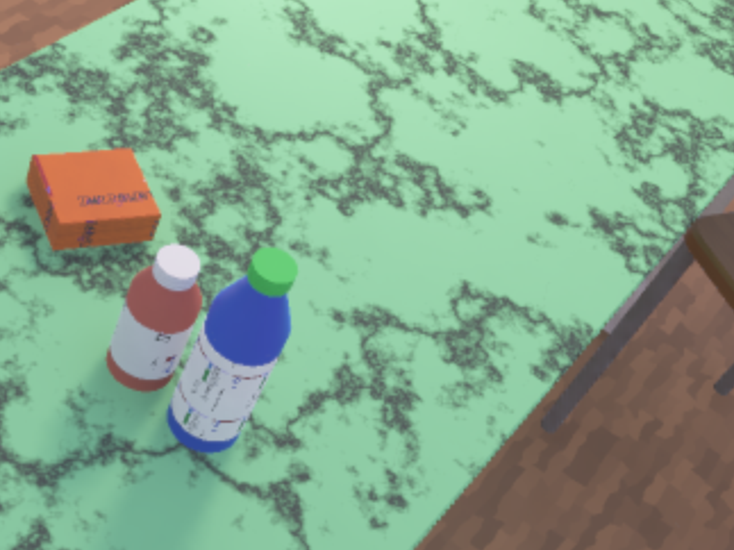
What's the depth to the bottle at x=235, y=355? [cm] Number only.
85

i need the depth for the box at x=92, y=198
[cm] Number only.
101

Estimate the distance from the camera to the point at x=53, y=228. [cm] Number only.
99

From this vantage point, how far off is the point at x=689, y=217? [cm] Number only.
132

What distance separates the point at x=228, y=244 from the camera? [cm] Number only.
107

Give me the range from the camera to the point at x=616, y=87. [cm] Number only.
143

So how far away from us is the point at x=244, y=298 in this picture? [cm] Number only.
84

